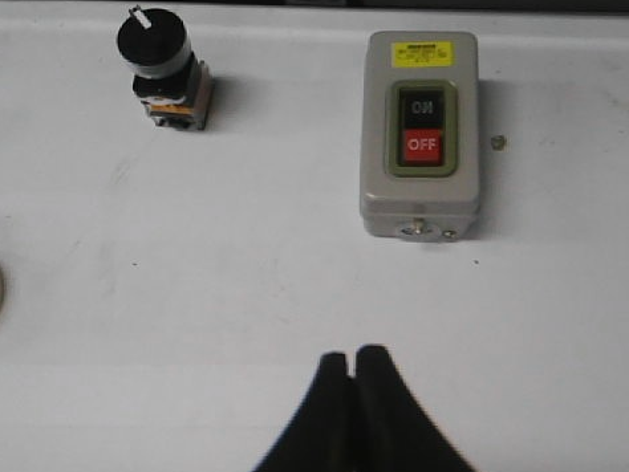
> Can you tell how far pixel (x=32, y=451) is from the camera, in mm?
325 millimetres from the camera.
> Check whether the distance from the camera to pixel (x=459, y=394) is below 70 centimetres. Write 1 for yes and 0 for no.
1
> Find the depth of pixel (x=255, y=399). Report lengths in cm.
Maybe 32.7 centimetres.
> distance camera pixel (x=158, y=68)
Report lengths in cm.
Pixel (x=158, y=68) sits about 32.9 centimetres away.
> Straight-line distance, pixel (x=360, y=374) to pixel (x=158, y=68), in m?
roughly 0.264 metres
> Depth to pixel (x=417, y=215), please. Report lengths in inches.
12.5 inches from the camera.
